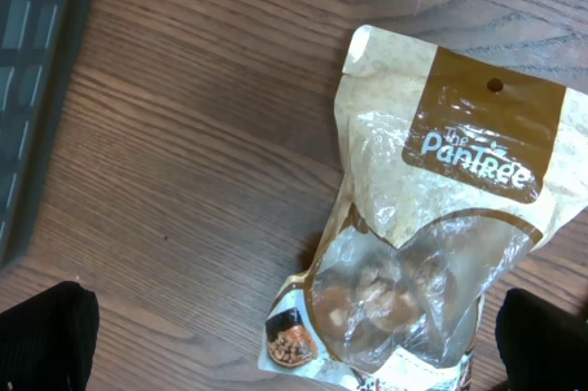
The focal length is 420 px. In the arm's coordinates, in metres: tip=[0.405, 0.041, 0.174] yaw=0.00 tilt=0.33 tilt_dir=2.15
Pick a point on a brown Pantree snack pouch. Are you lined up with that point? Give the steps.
Brown Pantree snack pouch: pixel (482, 150)
Where the gripper would land: (342, 170)
Offset right in the image ≈ 0.072 m
Offset up in the image ≈ 0.017 m
Image right, in the arm's axes = (cos(yaw), sin(yaw)) = (cos(0.00), sin(0.00)) = (1.000, 0.000)
Image up, in the arm's axes = (-sin(yaw), cos(yaw)) = (0.000, 1.000)
Move = offset right * image right + offset up * image up = 0.072 * (1.000, 0.000) + 0.017 * (0.000, 1.000) = (0.072, 0.017) m
New position = tip + move = (0.405, 0.041) + (0.072, 0.017) = (0.477, 0.058) m
Distance to move = sqrt(0.072^2 + 0.017^2) = 0.074 m
Lined up (within 0.02 m)? 0.074 >= 0.02, so no
